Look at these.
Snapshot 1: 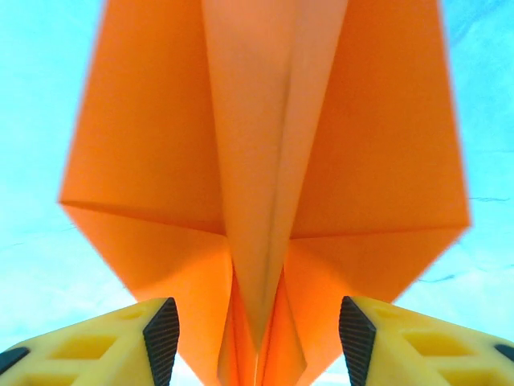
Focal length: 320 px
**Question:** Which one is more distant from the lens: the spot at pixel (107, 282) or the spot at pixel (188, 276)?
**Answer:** spot at pixel (107, 282)

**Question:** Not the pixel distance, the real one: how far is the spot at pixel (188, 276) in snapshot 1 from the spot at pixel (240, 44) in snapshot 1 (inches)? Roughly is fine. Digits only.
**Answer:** 3

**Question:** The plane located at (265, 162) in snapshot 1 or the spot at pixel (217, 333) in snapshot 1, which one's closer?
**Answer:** plane located at (265, 162) in snapshot 1

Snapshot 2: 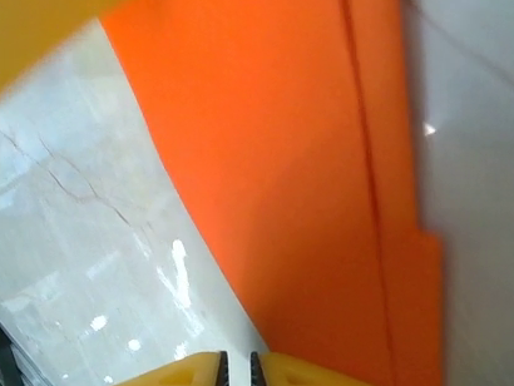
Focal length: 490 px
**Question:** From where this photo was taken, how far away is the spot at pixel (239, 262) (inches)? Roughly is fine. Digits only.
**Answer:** 3

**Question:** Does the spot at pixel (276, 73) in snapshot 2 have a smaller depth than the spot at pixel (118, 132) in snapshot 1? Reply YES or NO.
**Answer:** YES

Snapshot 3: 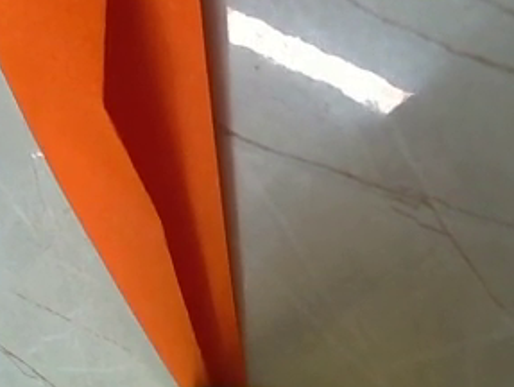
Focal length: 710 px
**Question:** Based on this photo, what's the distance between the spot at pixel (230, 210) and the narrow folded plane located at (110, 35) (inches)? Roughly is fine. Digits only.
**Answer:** 1

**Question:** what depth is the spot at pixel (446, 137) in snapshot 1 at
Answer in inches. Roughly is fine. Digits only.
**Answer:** 4

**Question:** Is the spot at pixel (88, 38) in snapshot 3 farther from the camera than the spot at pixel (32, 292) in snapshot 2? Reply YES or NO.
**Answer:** NO

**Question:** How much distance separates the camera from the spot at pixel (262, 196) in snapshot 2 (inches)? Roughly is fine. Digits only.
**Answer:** 3

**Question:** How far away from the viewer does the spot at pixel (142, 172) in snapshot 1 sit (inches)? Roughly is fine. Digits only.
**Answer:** 4

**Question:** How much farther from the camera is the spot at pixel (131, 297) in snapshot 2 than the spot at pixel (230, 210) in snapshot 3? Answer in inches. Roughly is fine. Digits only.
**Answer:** 2

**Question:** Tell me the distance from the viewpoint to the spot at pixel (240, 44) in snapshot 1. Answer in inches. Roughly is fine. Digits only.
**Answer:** 3

